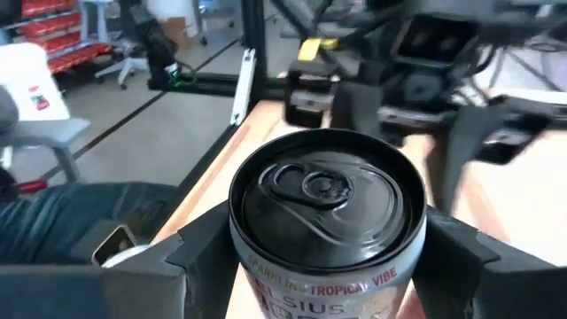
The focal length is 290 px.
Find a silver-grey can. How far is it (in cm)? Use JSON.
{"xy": [327, 221], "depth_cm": 7.7}
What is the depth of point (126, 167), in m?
1.655
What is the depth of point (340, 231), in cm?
7.4
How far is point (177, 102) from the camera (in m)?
2.366
